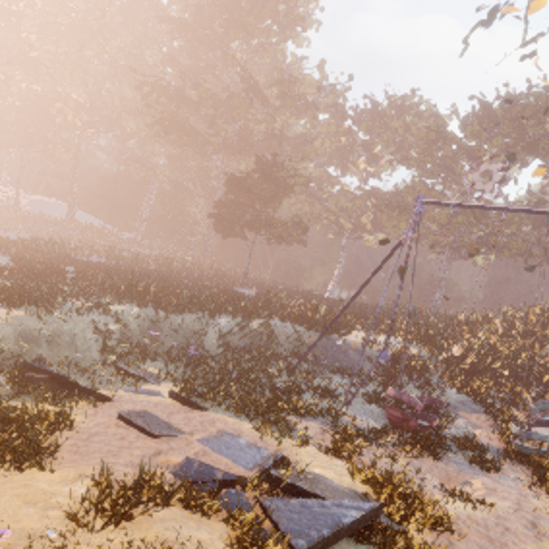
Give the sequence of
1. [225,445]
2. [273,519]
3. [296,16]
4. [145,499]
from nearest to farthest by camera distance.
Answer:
1. [145,499]
2. [273,519]
3. [225,445]
4. [296,16]

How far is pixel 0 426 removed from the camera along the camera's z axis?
9121mm

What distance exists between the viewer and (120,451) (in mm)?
10746

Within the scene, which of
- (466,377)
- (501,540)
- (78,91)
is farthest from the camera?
(78,91)

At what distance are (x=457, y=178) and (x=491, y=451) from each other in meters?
40.7

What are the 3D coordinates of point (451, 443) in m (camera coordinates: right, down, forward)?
(4.78, 4.71, 16.88)

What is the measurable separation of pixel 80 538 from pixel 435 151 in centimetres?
5226

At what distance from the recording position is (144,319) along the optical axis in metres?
22.1

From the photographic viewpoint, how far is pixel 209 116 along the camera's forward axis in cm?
5234

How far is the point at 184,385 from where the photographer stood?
15872 millimetres

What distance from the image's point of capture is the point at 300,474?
35.8 ft

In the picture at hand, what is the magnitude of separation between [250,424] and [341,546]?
18.4 feet

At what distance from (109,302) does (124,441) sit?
10.8 m

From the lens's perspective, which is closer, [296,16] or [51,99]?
[296,16]

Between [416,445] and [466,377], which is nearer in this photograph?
[416,445]

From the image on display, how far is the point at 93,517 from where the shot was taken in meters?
7.05

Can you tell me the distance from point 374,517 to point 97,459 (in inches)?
183

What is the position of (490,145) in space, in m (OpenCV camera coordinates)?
(16.50, -9.47, 52.16)

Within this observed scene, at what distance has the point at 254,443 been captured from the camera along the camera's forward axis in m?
12.8

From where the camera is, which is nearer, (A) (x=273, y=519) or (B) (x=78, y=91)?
(A) (x=273, y=519)

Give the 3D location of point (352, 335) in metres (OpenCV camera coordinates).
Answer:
(3.33, 2.84, 27.40)

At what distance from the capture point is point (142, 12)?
75638mm

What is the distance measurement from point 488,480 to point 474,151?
41813 mm
